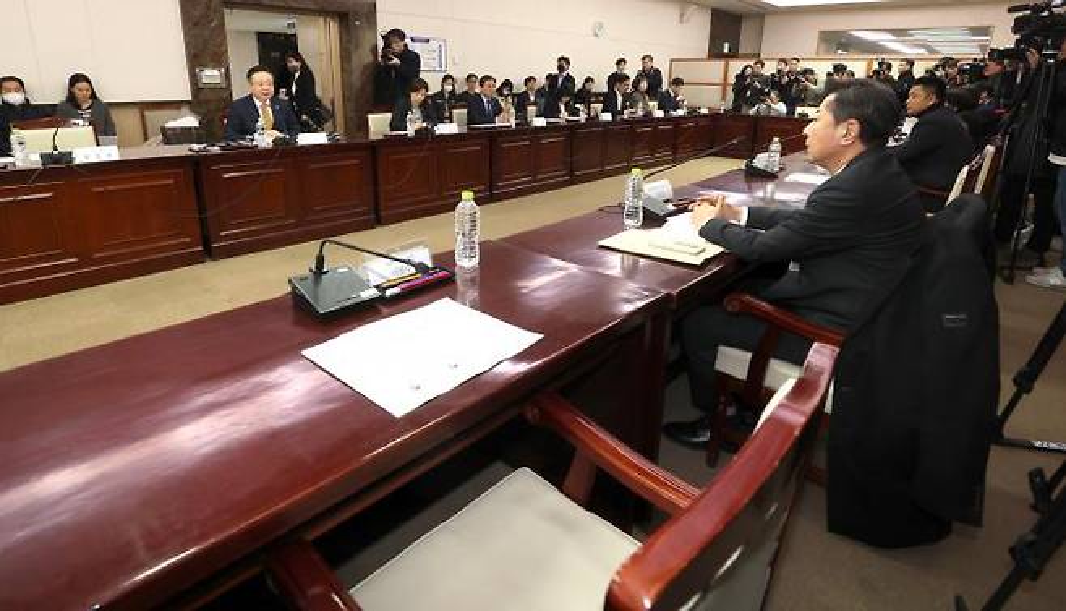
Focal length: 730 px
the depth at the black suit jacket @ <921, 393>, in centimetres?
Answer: 180.9
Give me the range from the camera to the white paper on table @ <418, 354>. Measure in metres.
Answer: 1.529
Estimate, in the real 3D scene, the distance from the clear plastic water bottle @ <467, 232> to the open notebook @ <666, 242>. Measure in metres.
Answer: 0.698
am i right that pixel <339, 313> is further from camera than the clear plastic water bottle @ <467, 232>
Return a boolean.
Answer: false
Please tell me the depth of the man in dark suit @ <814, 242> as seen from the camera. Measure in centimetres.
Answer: 215.9
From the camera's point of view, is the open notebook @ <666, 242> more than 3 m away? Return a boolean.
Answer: false
